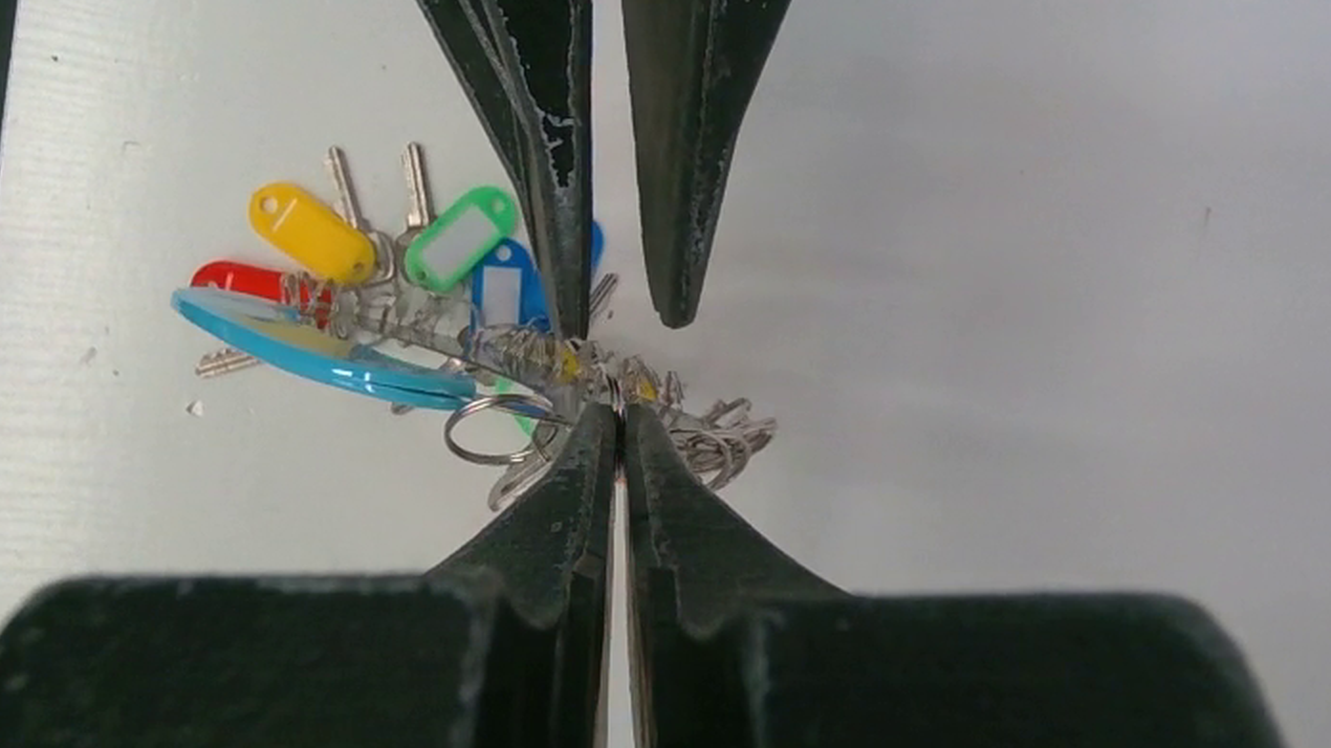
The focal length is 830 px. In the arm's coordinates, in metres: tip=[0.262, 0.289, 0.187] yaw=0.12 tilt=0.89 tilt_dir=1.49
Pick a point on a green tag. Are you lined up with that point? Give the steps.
Green tag: pixel (477, 220)
Where the gripper would land if lowered straight down: (513, 358)
Offset right in the image ≈ -0.014 m
Offset up in the image ≈ 0.053 m
Image right, in the arm's axes = (cos(yaw), sin(yaw)) = (cos(0.12), sin(0.12)) = (0.993, 0.120)
Image up, in the arm's axes = (-sin(yaw), cos(yaw)) = (-0.120, 0.993)
Move = offset right × image right + offset up × image up = -0.014 × (0.993, 0.120) + 0.053 × (-0.120, 0.993) = (-0.020, 0.051) m
Goal = tip + move = (0.262, 0.289) + (-0.020, 0.051) = (0.242, 0.340) m
Distance to move = √((-0.020)² + 0.051²) = 0.055 m
Lined up (within 0.02 m)? 0.055 ≥ 0.02, so no
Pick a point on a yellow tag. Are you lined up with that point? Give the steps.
Yellow tag: pixel (297, 224)
Where the gripper would land if lowered straight down: (513, 358)
Offset right in the image ≈ -0.078 m
Offset up in the image ≈ 0.051 m
Image right, in the arm's axes = (cos(yaw), sin(yaw)) = (cos(0.12), sin(0.12)) = (0.993, 0.120)
Image up, in the arm's axes = (-sin(yaw), cos(yaw)) = (-0.120, 0.993)
Move = offset right × image right + offset up × image up = -0.078 × (0.993, 0.120) + 0.051 × (-0.120, 0.993) = (-0.084, 0.041) m
Goal = tip + move = (0.262, 0.289) + (-0.084, 0.041) = (0.178, 0.330) m
Distance to move = √((-0.084)² + 0.041²) = 0.093 m
Lined up (within 0.02 m)? 0.093 ≥ 0.02, so no
